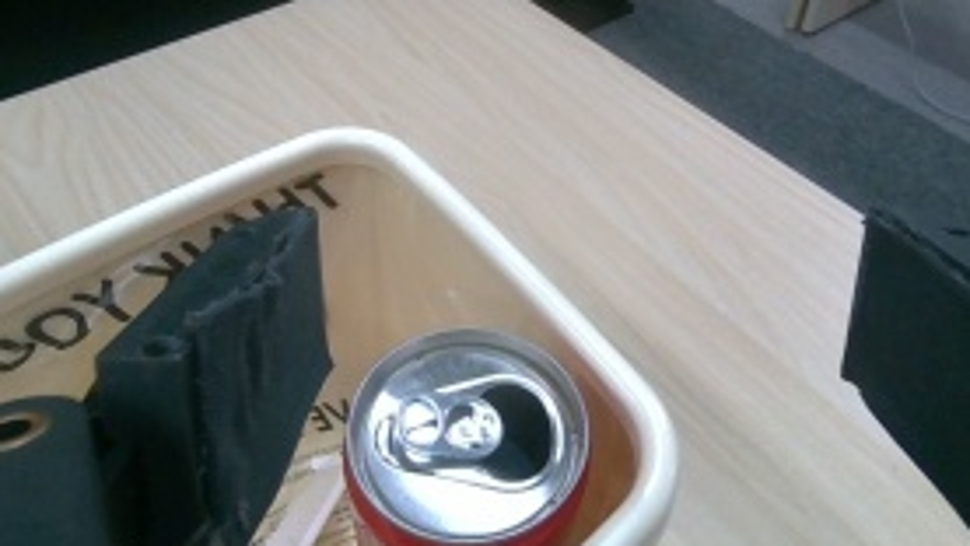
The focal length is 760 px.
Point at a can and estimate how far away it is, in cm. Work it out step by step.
Location: (470, 432)
Edges: (348, 472), (586, 472)
Size in the image = 586 - 348 = 238 px
True size ≈ 5.1 cm
Distance = focal length · true size / size in the image = 760 · 5.1 / 238 = 16.3 cm
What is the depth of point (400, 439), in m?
0.168
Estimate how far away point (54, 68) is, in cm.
100.2
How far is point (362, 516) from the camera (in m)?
0.165
